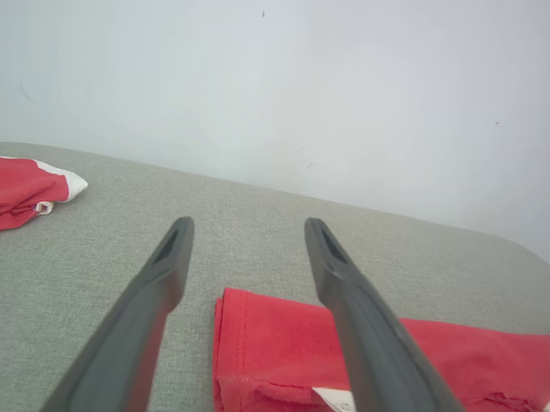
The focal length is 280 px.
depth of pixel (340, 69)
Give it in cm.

54.8

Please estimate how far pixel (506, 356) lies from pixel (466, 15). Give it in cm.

58.4

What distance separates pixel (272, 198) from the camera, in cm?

42.1

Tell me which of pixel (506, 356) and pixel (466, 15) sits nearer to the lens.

pixel (506, 356)

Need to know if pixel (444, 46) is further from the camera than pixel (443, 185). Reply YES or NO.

NO

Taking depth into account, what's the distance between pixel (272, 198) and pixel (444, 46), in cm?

45.8

